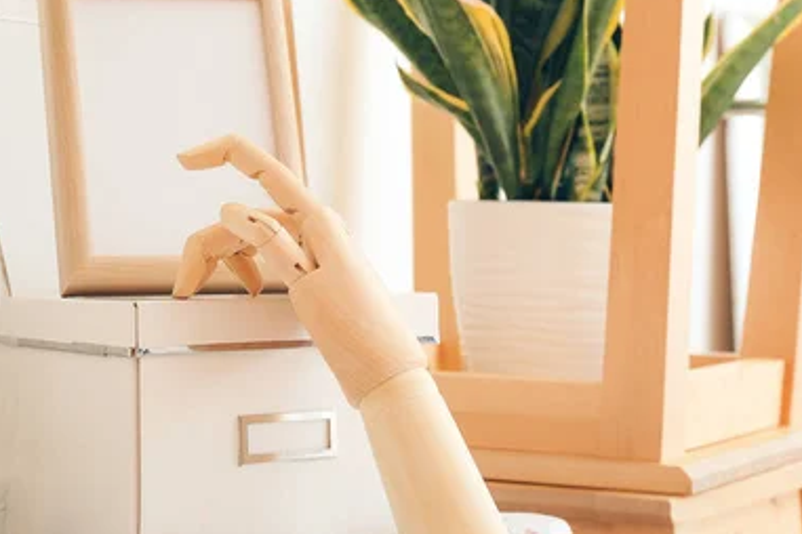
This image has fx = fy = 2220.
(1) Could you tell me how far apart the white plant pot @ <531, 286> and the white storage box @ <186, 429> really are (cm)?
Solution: 50.2 centimeters
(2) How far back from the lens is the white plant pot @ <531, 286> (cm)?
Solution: 168.2 centimeters
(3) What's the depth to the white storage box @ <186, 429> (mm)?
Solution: 1248 millimeters
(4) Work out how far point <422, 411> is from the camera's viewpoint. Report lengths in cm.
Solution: 119.2 centimeters
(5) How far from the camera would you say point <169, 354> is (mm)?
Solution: 1243 millimeters
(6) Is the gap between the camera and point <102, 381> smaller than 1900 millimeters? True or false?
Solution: true
